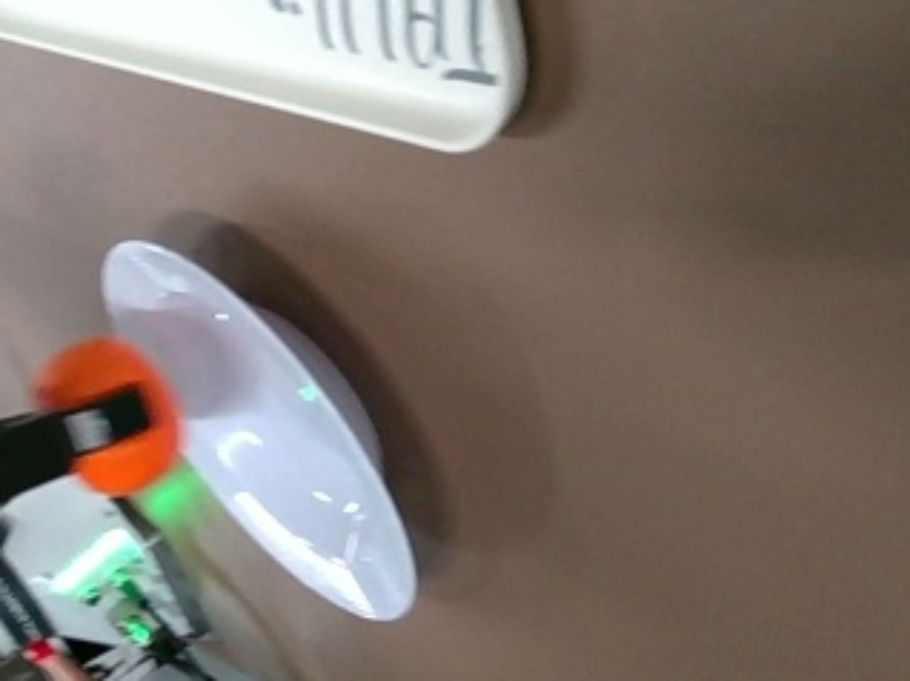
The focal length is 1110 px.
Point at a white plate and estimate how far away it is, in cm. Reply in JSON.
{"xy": [273, 444], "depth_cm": 58.6}
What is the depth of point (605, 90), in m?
0.27
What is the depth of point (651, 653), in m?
0.43
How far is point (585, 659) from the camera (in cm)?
47.9
